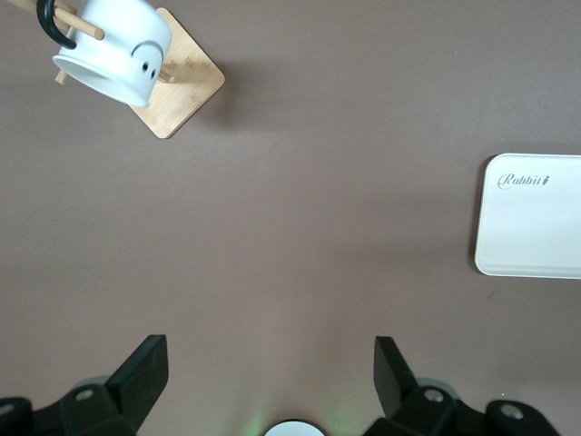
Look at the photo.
<question>Can you tell me how I should move the hand, sideways, vertically and forward or back, to get to the cup (cm)?</question>
<answer>left by 15.6 cm, then up by 19.6 cm, then forward by 18.8 cm</answer>
<question>how much left or right till im lined up with the black loop handle
Give it in cm.</question>
<answer>left by 20.6 cm</answer>
<question>How much further along its pointing direction must the tool tip go to reach the level of the black loop handle (cm)?</question>
<answer>16.7 cm</answer>
<question>Find the gripper-frame vertical offset from the pointing axis to the black loop handle. Give it in cm.</question>
<answer>up by 21.8 cm</answer>
